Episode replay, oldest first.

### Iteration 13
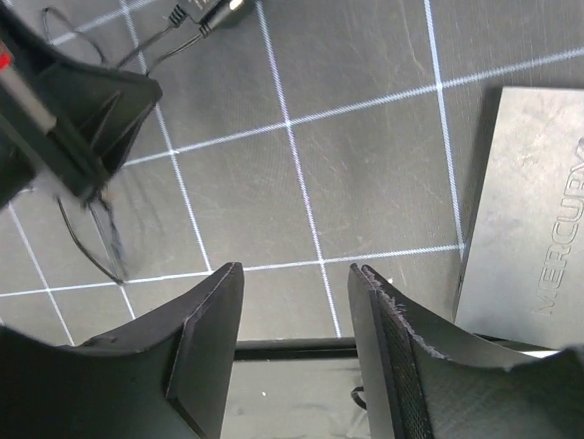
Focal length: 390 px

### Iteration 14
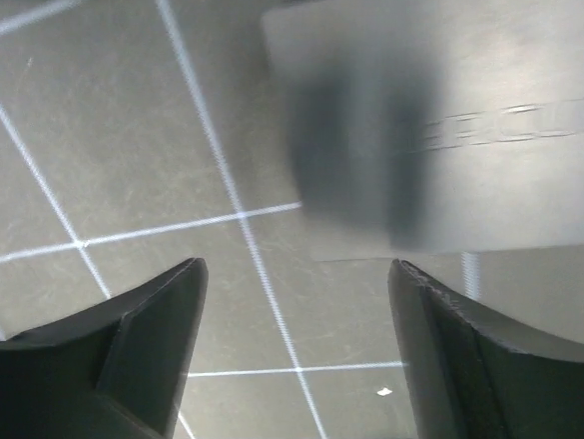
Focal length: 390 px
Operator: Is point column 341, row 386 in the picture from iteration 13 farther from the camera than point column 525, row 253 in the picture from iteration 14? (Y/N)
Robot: Y
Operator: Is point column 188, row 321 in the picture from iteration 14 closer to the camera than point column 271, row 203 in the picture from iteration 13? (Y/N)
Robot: Y
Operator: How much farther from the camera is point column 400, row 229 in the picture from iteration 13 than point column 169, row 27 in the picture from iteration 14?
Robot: 11.8 centimeters
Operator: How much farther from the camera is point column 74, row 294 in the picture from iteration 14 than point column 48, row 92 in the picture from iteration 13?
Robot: 8.0 centimeters
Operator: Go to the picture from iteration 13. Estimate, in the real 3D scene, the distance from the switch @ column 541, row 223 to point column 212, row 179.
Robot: 23.3 centimeters
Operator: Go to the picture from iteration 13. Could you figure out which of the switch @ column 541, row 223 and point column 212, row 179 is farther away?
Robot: point column 212, row 179
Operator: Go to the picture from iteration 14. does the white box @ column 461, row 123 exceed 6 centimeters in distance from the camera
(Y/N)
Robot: Y
